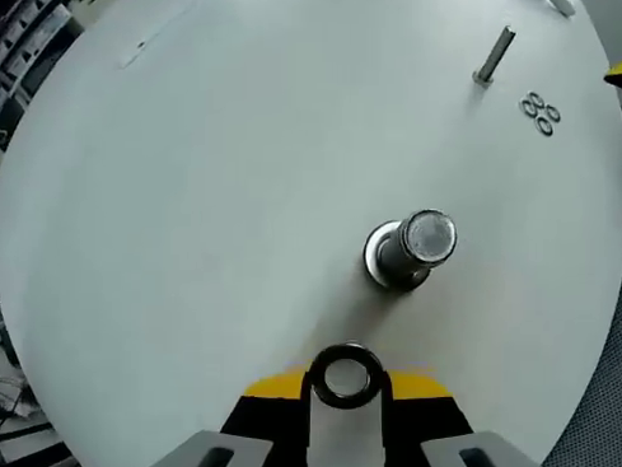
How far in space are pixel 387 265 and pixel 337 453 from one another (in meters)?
0.12

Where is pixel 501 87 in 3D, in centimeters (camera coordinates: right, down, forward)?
(15.6, -13.0, 16.2)

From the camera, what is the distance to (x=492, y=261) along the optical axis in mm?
136

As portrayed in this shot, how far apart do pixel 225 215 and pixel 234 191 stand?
0.02m

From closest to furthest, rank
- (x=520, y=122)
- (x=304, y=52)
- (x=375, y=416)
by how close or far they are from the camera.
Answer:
(x=375, y=416) → (x=520, y=122) → (x=304, y=52)

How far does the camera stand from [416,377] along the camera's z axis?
8.2 cm

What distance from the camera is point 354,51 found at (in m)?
0.18

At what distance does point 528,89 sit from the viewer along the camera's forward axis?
159 millimetres

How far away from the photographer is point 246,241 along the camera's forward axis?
0.523ft

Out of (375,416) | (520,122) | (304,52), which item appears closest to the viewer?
(375,416)

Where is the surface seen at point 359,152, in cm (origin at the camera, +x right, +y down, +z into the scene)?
(2.9, -5.1, 16.2)

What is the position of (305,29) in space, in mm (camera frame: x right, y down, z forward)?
(-11, -188, 197)

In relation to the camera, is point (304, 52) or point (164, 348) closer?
point (164, 348)

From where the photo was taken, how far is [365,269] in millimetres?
146

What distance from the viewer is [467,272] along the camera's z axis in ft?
0.45

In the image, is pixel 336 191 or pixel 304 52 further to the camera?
pixel 304 52

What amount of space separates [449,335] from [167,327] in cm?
17.9

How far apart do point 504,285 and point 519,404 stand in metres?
0.09

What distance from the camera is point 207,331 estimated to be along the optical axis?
151 mm

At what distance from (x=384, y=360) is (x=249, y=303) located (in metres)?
0.08

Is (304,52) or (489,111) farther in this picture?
(304,52)

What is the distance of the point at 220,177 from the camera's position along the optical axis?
17.1 centimetres

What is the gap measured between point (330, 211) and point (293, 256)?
0.109ft
